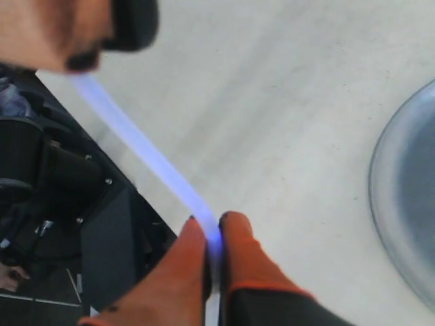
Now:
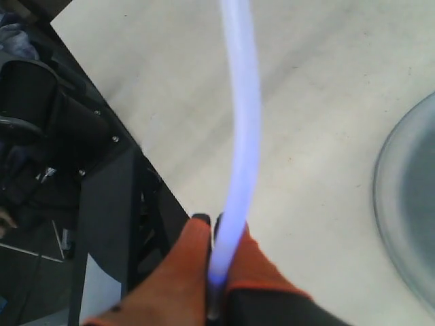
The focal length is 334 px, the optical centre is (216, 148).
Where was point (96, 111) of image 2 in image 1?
[87, 156]
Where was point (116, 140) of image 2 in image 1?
[110, 182]
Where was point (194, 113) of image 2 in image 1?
[183, 145]
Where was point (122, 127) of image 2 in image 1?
[115, 168]
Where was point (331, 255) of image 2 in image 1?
[338, 273]
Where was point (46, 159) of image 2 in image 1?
[43, 212]
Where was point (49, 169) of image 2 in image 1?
[46, 222]
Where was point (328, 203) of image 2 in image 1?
[327, 219]
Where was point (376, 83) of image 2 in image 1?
[356, 91]
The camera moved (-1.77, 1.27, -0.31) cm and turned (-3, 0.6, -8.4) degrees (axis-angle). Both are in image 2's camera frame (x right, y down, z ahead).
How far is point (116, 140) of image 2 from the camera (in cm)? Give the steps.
In image 1: (110, 182)
Lens distortion: small
With the camera's turn undone = (110, 182) rotated by (3, -0.6, 8.4) degrees = (104, 148)
Parallax in x = 104 - 116 = -12 px
Pixels from centre = 104 - 216 = -112 px
Depth = (focal length × move right - pixels from centre × move ahead) / parallax = (334 × (-1.77) - (-112) × (-0.31)) / (-12) = (-591.18 - 34.72) / (-12) = -625.9 / (-12) = 52.2 cm
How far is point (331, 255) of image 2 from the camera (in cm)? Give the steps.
In image 1: (338, 273)
Lens distortion: small
With the camera's turn undone = (338, 273) rotated by (3, -0.6, 8.4) degrees = (314, 269)
Parallax in x = 314 - 331 = -17 px
Pixels from centre = 314 - 216 = 98 px
Depth = (focal length × move right - pixels from centre × move ahead) / parallax = (334 × (-1.77) - 98 × (-0.31)) / (-17) = (-591.18 - (-30.38)) / (-17) = -560.8 / (-17) = 33.0 cm
